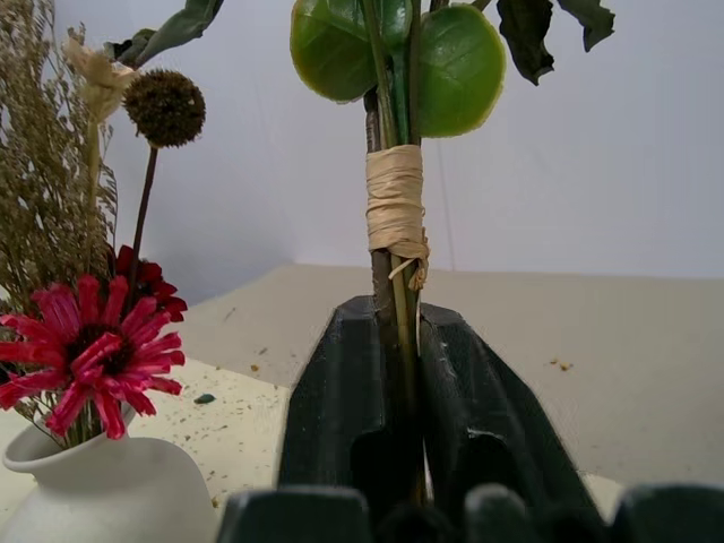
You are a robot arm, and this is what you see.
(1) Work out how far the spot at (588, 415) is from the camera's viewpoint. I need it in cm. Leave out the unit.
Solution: 33.5
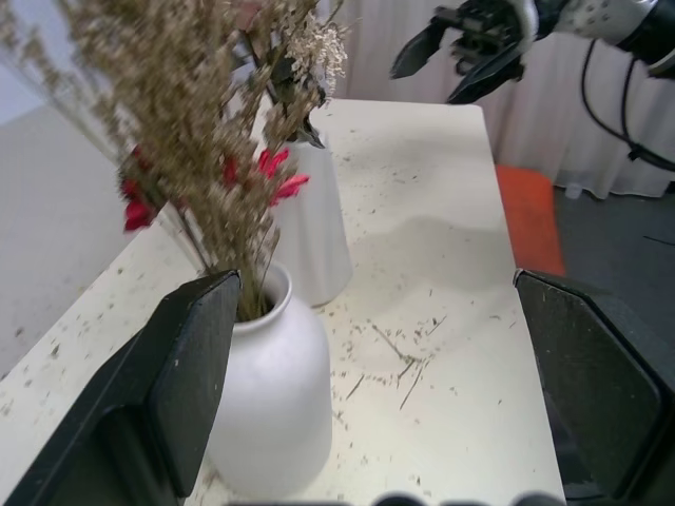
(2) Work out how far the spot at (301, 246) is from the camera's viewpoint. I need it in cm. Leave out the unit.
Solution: 31.8
